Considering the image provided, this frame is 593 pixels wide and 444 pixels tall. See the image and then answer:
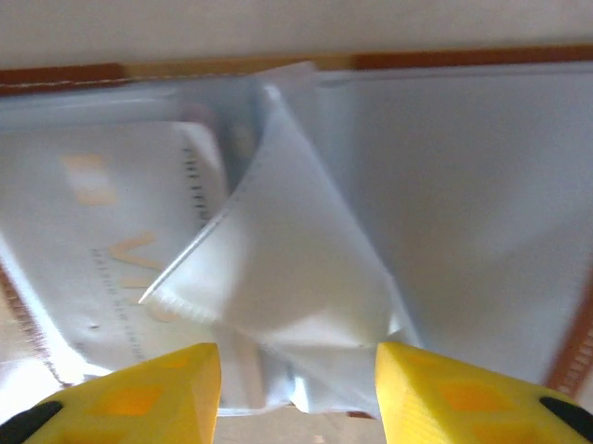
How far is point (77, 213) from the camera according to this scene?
0.088 m

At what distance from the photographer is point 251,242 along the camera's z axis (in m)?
0.082

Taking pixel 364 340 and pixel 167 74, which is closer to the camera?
pixel 167 74

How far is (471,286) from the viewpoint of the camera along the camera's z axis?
0.088 metres

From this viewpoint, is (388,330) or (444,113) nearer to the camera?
(444,113)

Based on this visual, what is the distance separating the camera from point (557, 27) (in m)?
0.059

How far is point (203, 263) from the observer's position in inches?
3.39

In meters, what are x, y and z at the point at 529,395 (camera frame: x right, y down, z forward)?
(0.040, 0.030, 0.064)

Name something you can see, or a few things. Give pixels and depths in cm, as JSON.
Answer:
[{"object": "raised pocket leaf", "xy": [277, 250], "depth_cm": 8.3}, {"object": "credit card", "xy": [109, 241], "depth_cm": 9.1}]

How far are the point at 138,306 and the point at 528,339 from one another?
104mm

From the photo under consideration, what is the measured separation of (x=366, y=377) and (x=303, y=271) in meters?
0.038

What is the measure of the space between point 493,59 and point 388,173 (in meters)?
0.027

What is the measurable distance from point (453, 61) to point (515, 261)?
4.7 cm

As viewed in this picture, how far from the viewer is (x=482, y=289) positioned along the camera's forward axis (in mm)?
88

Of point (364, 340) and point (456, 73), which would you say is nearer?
point (456, 73)

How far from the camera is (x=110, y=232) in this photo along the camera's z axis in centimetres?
9.0

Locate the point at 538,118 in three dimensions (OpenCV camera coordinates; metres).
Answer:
(0.044, -0.019, 0.067)

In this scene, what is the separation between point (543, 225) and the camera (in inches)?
3.03
